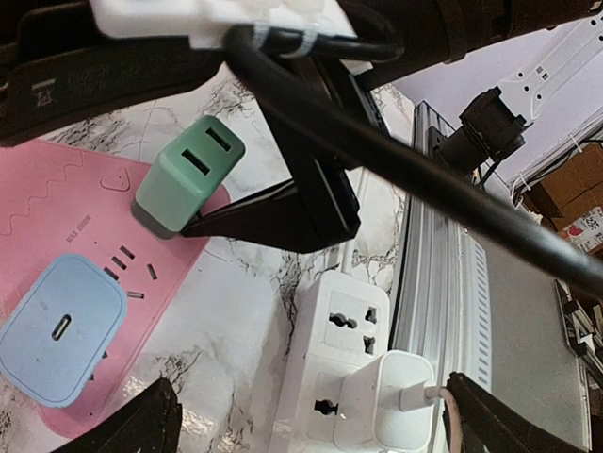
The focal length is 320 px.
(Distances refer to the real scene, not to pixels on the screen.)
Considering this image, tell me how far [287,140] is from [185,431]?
0.140 meters

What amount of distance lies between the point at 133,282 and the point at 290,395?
0.094m

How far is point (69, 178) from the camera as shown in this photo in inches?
4.52

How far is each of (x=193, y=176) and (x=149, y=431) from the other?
0.086 metres

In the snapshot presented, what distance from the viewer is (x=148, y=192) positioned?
11.8 centimetres

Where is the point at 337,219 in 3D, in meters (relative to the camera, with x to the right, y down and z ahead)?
(0.009, -0.004, 0.094)

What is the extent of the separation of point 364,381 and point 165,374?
0.096m

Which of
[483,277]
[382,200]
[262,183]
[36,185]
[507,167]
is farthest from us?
[507,167]

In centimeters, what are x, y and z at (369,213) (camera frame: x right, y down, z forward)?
(5.7, -1.8, 28.9)

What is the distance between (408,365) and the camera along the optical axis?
12.6 centimetres

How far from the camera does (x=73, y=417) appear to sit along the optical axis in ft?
0.278

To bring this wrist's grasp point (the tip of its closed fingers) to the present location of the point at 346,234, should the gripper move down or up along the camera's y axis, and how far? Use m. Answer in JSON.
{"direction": "up", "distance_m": 0.053}

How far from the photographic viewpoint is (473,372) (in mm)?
256

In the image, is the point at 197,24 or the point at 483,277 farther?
the point at 483,277

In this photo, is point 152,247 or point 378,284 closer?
point 152,247

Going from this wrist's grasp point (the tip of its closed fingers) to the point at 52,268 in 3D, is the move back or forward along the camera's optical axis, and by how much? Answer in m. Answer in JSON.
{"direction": "back", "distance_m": 0.024}

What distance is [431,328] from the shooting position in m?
0.255

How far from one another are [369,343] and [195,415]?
103 millimetres

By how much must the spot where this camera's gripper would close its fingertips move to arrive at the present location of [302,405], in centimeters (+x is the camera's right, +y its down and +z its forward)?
(-0.3, 2.9, 4.4)

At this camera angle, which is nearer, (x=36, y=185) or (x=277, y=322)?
(x=36, y=185)

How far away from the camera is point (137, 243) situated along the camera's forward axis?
12.9cm

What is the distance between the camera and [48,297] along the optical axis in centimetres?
6.6

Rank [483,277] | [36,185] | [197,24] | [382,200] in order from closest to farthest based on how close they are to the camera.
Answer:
[197,24] < [36,185] < [382,200] < [483,277]

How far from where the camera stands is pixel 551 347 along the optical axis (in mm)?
385

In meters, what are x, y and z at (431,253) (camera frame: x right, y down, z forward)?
(0.128, 0.021, 0.312)

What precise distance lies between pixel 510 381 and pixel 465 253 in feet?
0.535

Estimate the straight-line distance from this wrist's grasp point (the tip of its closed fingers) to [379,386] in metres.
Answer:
0.039
